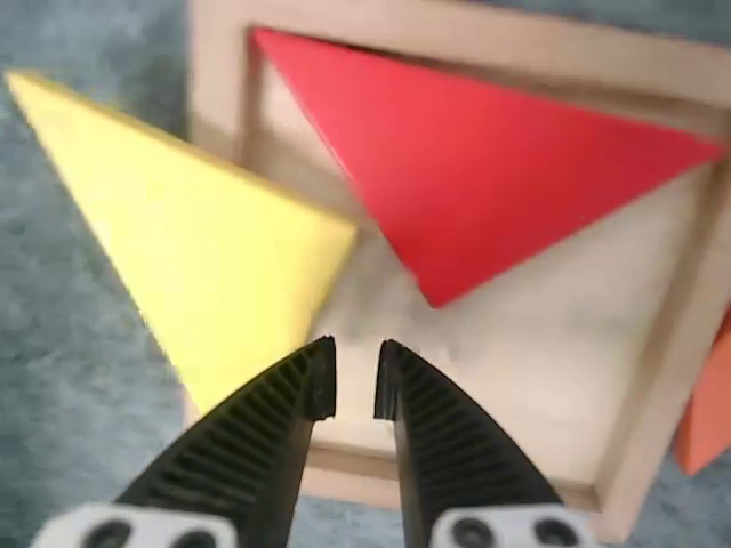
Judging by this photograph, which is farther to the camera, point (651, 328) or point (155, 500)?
point (651, 328)

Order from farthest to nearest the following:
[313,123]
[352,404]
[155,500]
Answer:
1. [352,404]
2. [313,123]
3. [155,500]

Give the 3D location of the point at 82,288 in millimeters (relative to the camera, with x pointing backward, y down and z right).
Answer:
(-139, 5, -73)

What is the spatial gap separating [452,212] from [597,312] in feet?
0.150

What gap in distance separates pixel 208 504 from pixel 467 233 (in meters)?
0.074

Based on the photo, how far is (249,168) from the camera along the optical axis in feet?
0.393

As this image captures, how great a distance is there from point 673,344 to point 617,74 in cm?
6.6

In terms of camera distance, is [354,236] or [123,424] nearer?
[354,236]

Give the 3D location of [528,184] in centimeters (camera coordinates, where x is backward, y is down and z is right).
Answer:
(-11.2, -1.8, 3.6)

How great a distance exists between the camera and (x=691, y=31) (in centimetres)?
10.9

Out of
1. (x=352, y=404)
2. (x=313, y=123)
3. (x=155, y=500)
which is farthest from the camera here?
(x=352, y=404)

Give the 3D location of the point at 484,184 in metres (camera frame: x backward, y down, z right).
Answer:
(-0.113, -0.018, 0.027)

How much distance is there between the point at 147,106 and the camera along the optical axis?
12.1 centimetres

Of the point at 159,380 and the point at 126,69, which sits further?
the point at 159,380

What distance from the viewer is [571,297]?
0.416ft

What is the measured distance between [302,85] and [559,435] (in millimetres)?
111

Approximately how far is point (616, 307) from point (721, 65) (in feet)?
0.185

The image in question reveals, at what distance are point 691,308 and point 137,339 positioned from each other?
0.463 feet

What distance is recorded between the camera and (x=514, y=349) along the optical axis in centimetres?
13.2

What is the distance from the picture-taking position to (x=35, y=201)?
13.1 centimetres

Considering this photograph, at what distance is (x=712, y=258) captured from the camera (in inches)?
4.60

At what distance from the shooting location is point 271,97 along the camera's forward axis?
0.115 meters

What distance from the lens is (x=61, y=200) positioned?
0.130 m
